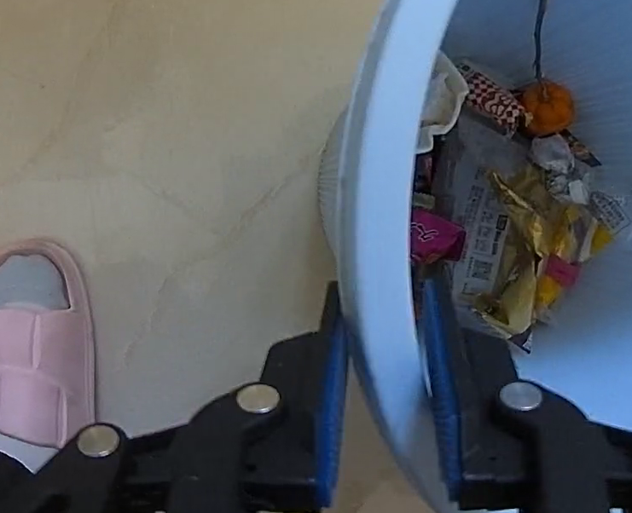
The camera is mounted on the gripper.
Estimate the distance that separates the point at (405, 401) and the point at (60, 117). [centimetres] Number only.
32.6
What is the distance between the camera and the point at (60, 117)? [centimetres] Number only.
32.9
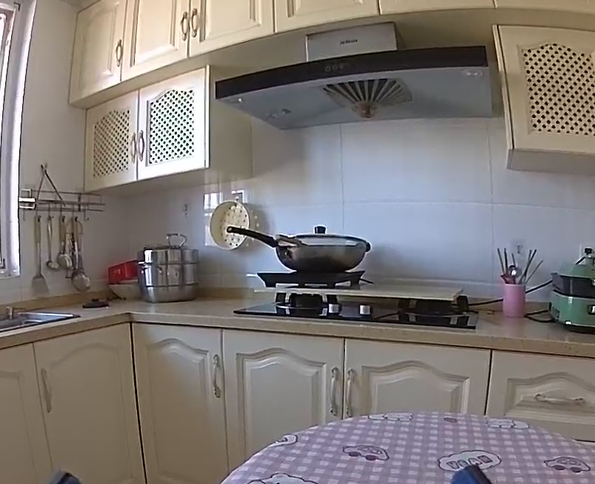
Estimate the distance that separates the point at (117, 191) and the point at (553, 263). [centimetres] Number only.
193.5
What is the distance between the camera and the point at (220, 426)? [centimetres] Number only.
139.9
